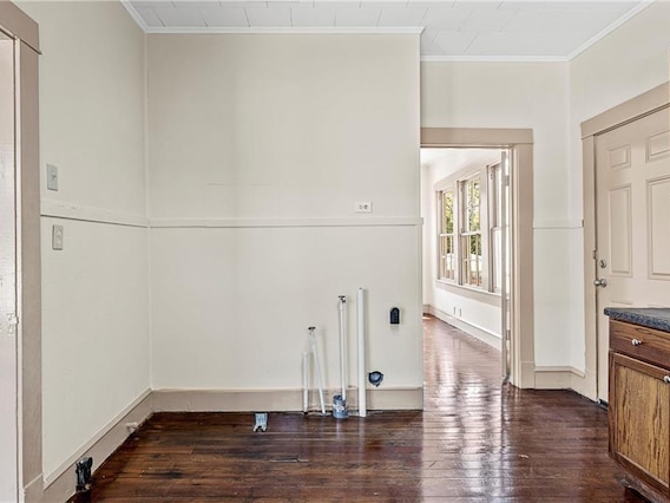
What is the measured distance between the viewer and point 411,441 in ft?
9.60

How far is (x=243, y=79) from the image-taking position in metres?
3.42

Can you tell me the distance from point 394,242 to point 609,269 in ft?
5.24

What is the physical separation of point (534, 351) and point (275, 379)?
217cm

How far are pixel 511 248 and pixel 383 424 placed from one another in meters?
1.92

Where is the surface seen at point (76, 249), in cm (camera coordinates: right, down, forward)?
(-131, -1, 234)

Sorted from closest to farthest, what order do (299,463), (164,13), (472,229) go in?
(299,463) → (164,13) → (472,229)

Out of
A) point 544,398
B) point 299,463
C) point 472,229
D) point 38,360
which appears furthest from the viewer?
point 472,229

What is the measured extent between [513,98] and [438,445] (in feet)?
9.19

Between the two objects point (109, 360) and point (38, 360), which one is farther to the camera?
point (109, 360)

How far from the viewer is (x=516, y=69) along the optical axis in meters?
3.95

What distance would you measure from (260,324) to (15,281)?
1.80 meters

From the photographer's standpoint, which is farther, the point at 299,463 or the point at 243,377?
the point at 243,377

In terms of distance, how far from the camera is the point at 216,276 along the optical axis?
3.44 metres

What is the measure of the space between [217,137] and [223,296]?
3.82ft

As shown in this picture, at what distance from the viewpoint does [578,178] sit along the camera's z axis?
3891mm

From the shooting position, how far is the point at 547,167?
3.99 m

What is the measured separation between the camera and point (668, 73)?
114 inches

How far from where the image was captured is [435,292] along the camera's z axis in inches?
347

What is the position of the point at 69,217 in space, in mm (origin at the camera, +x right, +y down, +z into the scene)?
(-1297, -164, 2258)

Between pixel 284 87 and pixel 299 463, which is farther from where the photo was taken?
pixel 284 87

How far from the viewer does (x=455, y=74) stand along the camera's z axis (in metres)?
3.92

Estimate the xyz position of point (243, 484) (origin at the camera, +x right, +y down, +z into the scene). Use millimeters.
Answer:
(-461, 1173, 2364)
